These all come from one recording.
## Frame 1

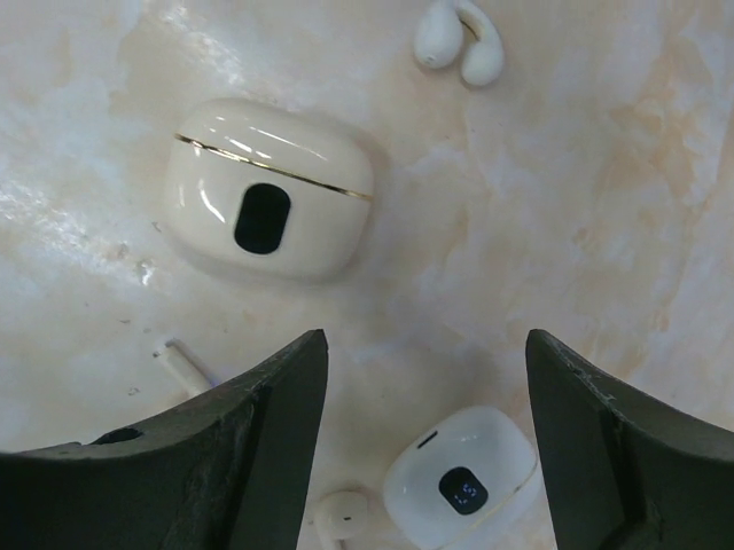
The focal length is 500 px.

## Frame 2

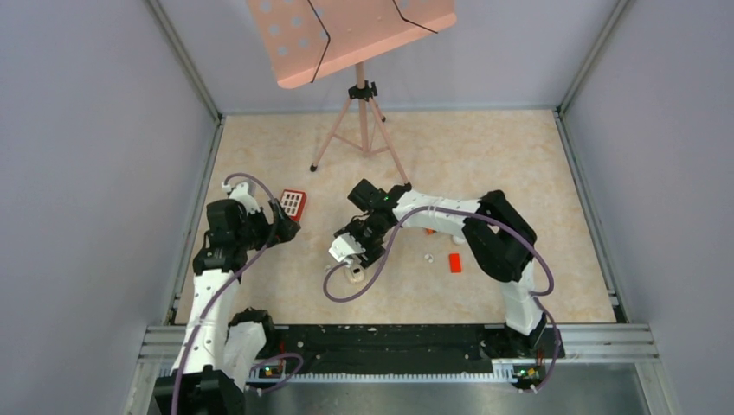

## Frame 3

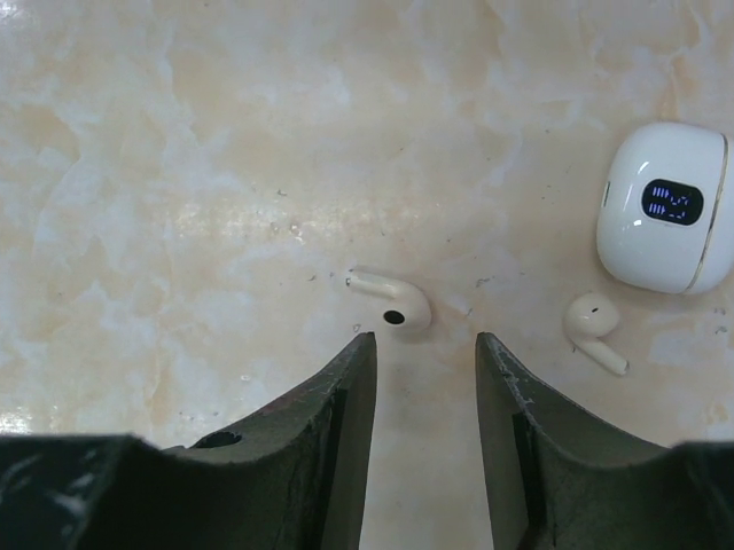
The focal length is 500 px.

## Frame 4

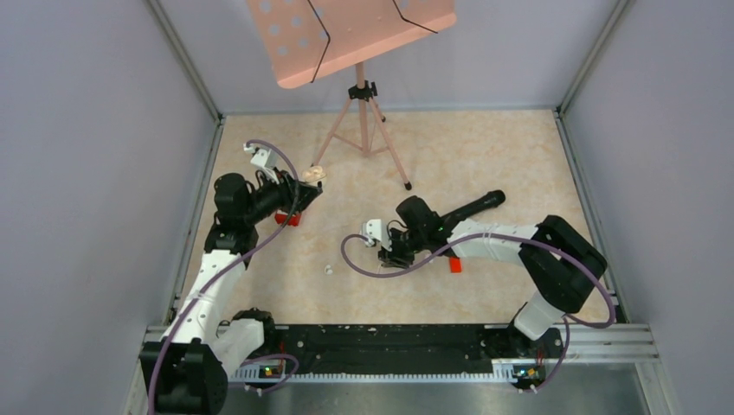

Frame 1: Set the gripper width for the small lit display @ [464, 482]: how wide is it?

The small lit display @ [464, 482]: about 1.2 centimeters.

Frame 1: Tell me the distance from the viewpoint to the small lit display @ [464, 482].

16.2 centimeters.

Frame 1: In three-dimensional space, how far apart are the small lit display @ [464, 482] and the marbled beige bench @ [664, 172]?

Roughly 13.1 centimeters.

